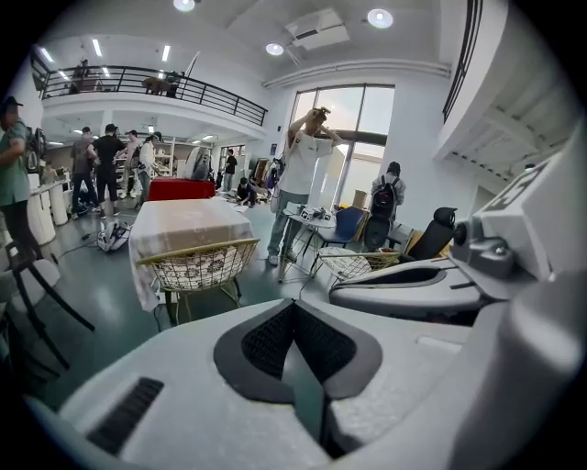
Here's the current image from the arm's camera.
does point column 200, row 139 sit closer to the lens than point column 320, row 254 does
No.
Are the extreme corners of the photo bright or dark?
Dark
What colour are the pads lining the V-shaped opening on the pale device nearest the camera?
Black
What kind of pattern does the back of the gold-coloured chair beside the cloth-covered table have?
It has an open, net-like pattern of thin wires.
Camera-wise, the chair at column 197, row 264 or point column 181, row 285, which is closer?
Point column 181, row 285.
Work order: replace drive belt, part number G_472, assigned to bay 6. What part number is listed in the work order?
G_472
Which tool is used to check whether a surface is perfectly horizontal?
A spirit level
